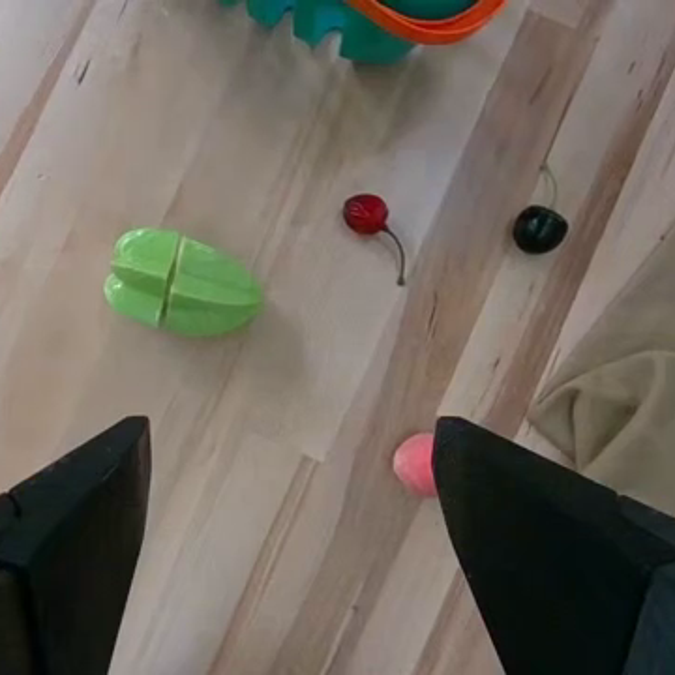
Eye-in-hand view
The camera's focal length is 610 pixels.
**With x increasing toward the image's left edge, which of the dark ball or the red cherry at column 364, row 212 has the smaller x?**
The dark ball

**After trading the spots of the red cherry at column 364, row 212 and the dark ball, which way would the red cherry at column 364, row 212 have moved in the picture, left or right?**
Right

